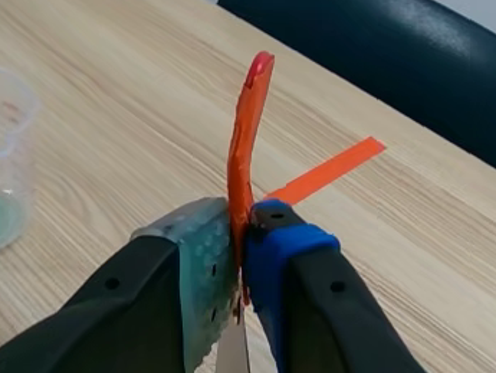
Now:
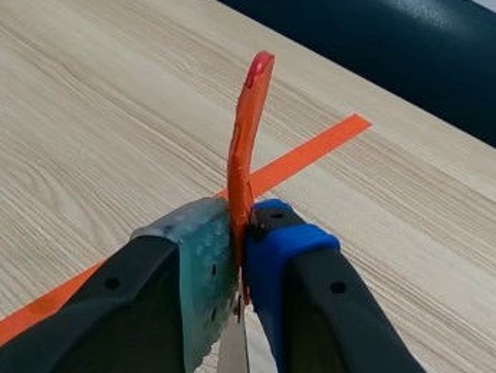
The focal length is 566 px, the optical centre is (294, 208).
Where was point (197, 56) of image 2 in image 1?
[220, 74]
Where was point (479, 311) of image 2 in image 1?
[485, 335]
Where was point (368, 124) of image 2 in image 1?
[383, 147]
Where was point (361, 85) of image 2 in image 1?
[377, 108]
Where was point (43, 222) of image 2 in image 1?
[74, 233]
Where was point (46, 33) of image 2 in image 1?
[76, 47]
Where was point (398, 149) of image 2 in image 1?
[412, 172]
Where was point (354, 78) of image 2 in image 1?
[370, 100]
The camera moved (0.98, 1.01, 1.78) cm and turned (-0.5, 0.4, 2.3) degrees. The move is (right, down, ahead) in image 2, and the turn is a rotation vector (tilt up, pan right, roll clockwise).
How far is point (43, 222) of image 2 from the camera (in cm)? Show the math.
In image 1: (74, 233)
Lens distortion: small
With the camera's turn undone = (74, 233) rotated by (0.5, -0.4, -2.3) degrees = (71, 237)
Disparity in x = 71 - 43 = 28 px
Pixels from centre = 71 - 294 = -223 px
Depth = (focal length · move right - pixels from centre · move ahead) / disparity = (566 · 0.98 - (-223) · 1.78) / 28 = (554.68 - (-396.94)) / 28 = 951.62 / 28 = 34.0 cm
